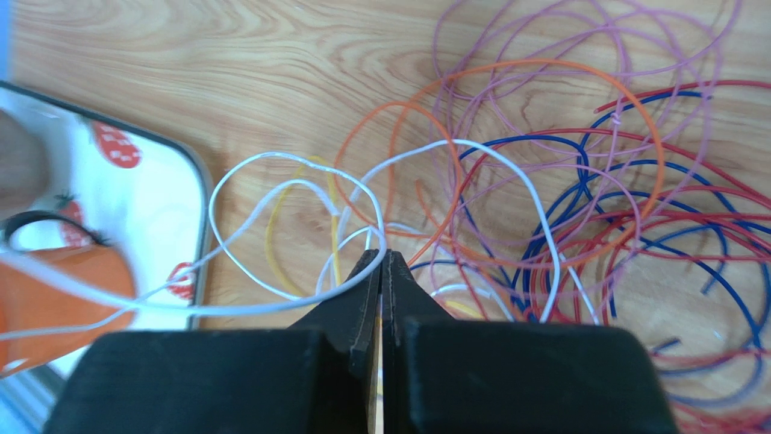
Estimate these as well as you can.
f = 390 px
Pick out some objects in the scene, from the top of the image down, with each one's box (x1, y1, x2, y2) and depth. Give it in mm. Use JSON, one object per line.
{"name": "purple wire", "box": [432, 0, 741, 246], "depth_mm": 193}
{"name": "white tray", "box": [0, 82, 211, 330], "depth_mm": 315}
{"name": "yellow wire", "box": [264, 156, 342, 296], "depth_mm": 264}
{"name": "orange object", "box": [0, 245, 136, 376], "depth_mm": 264}

